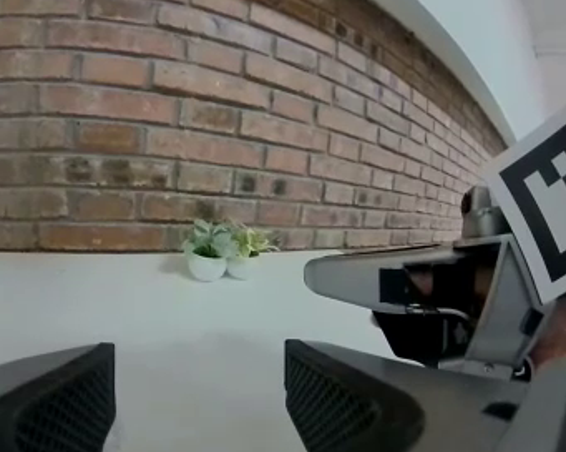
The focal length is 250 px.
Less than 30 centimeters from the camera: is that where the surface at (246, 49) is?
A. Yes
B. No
B
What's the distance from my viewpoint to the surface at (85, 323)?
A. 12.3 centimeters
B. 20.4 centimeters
B
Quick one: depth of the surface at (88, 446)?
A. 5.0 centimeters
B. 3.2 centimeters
A
